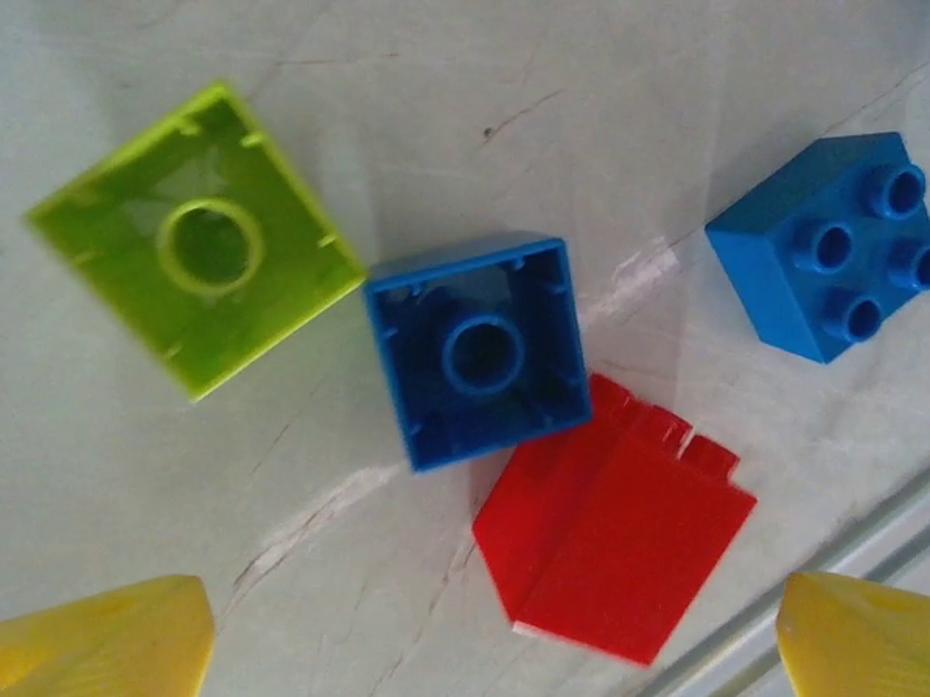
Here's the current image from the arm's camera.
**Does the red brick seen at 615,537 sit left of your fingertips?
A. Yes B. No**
B.

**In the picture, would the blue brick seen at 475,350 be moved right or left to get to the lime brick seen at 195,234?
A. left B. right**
A.

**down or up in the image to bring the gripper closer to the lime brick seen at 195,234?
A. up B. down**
A.

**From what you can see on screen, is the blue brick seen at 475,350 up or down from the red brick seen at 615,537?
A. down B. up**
B.

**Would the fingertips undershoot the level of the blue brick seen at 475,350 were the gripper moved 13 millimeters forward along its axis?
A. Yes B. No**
A.

